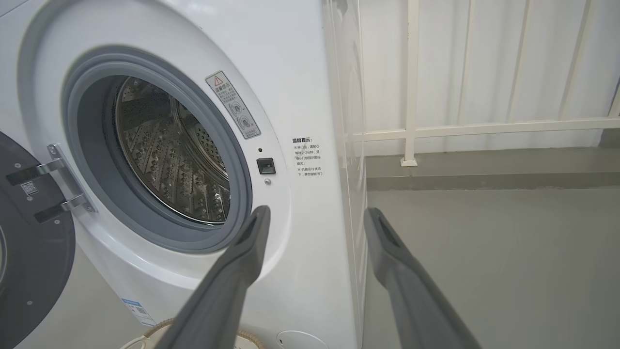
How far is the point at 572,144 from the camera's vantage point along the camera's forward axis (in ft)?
3.16

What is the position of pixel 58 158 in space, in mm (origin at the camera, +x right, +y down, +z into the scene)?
(-426, -30, 387)

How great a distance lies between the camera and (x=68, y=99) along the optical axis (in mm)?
331

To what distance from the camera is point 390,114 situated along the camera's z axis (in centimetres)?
101.1

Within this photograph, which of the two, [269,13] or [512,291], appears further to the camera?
[512,291]

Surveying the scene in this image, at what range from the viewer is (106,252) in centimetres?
47.2

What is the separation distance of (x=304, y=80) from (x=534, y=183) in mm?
1107

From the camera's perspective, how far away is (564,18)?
0.72 m

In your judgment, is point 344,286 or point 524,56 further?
point 524,56

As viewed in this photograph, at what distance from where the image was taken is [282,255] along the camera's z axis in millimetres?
345

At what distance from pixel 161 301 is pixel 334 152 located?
52.5 cm

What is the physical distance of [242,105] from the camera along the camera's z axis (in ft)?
0.89

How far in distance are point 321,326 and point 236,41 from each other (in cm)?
43.2

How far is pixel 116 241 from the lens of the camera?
18.38 inches

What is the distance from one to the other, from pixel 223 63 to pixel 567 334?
78.6 cm

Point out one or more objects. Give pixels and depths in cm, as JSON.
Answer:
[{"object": "white railing", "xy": [436, 128], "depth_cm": 96.4}]

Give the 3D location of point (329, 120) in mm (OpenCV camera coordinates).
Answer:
(20, -55, 238)

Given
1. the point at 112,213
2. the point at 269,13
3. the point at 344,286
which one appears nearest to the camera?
the point at 269,13
